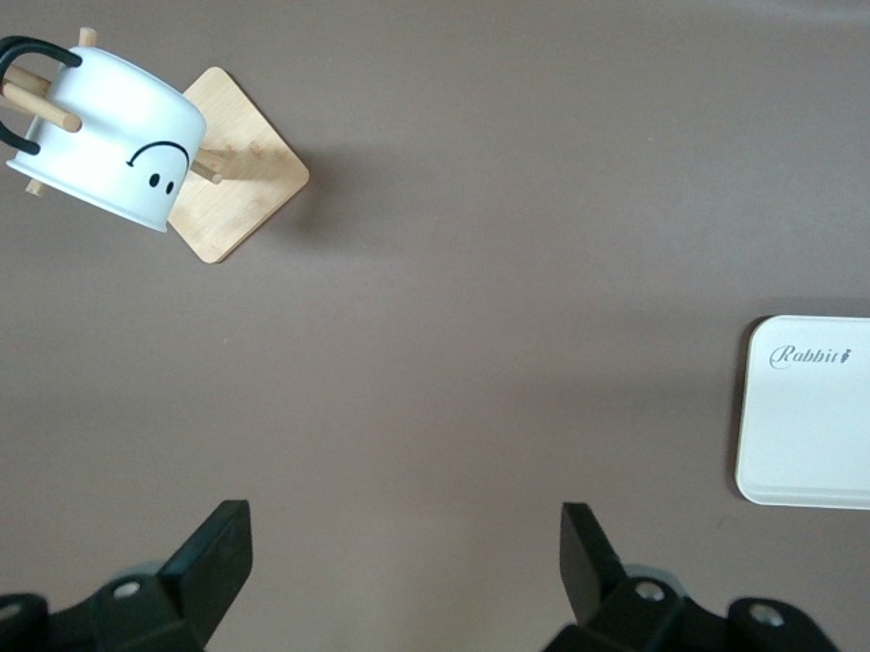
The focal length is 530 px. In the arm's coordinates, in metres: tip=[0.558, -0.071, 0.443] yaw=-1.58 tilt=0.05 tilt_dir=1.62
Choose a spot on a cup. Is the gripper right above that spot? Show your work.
Cup: at (109, 137)
Spot straight below the gripper: (450, 350)
Offset right in the picture ≈ -0.194 m
Offset up in the picture ≈ 0.168 m
Picture right, in the arm's axes = (cos(yaw), sin(yaw)) = (cos(-1.58), sin(-1.58)) = (-0.009, -1.000)
Picture up, in the arm's axes = (-sin(yaw), cos(yaw)) = (1.000, -0.009)
Move = offset right * picture right + offset up * picture up = -0.194 * (-0.009, -1.000) + 0.168 * (1.000, -0.009) = (0.170, 0.192) m
Goal = tip + move = (0.558, -0.071) + (0.170, 0.192) = (0.728, 0.121) m
Distance to move = sqrt(0.170^2 + 0.192^2) = 0.256 m
Lined up (within 0.02 m)? 0.256 >= 0.02, so no
